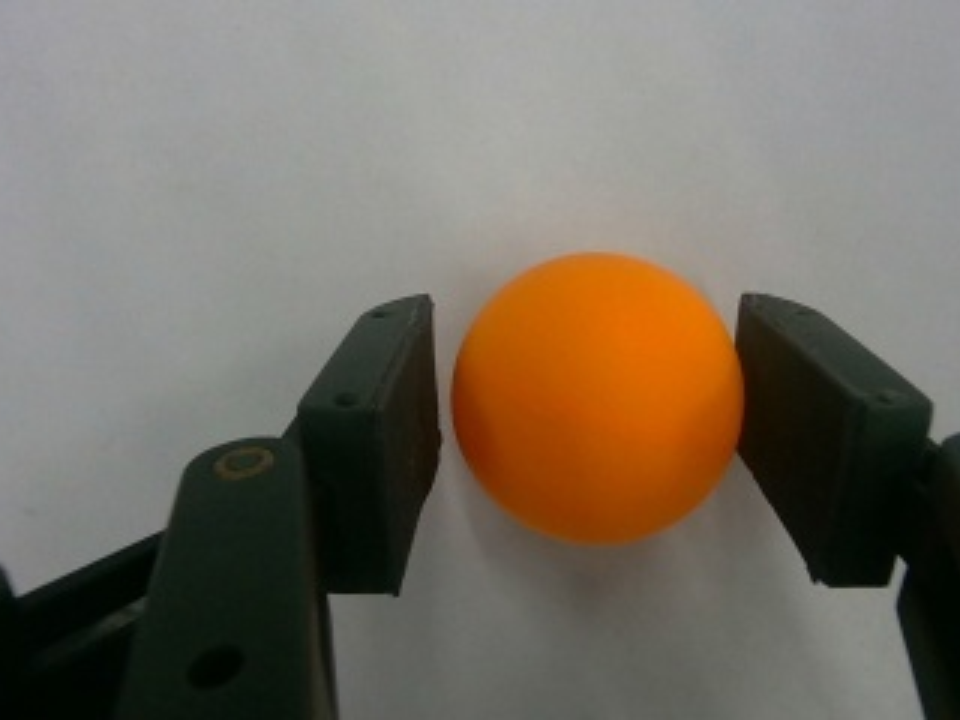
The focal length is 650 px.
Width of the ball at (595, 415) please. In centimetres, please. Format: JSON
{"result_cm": 3.7}
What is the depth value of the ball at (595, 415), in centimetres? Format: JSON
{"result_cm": 7.8}
